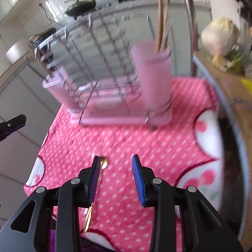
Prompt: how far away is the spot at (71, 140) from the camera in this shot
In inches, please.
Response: 12.3 in

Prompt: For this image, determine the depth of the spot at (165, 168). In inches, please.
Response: 8.2 in

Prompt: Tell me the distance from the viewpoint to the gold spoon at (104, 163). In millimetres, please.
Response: 248 mm

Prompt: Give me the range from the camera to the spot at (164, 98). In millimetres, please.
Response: 201 mm

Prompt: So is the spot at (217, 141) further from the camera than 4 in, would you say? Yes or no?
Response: yes

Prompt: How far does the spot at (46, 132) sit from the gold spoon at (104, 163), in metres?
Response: 0.956 m

